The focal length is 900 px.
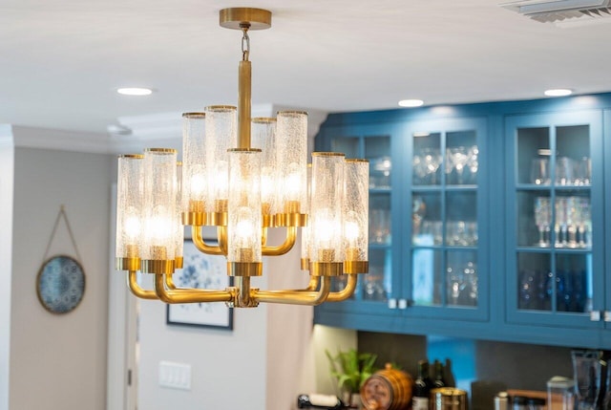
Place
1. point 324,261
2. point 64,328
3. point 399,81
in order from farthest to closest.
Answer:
point 64,328 → point 399,81 → point 324,261

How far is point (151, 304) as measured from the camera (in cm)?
480

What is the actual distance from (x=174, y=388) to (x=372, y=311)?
114 cm

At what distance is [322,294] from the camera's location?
2.20 meters

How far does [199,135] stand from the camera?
234 cm

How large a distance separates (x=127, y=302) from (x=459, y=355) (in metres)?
2.14

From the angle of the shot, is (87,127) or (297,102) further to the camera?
(87,127)

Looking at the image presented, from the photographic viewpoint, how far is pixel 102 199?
18.4ft

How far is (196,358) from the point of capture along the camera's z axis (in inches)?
182

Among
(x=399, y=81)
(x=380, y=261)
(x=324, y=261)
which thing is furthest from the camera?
(x=380, y=261)

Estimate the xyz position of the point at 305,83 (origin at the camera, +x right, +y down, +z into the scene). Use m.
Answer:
(0.00, -0.48, 3.59)

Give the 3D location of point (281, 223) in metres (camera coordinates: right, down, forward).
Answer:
(-0.06, 0.05, 2.32)

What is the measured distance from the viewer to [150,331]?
4.81 metres

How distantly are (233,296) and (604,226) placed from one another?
6.80ft

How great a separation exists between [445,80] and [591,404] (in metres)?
1.60

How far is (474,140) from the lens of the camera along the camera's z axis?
413 cm

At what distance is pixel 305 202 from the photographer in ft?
7.67

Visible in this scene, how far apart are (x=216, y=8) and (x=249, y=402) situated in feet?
8.19

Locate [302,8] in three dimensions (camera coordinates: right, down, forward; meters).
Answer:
(-0.01, -0.52, 2.36)

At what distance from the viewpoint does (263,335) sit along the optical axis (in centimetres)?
436

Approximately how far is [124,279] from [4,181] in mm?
947
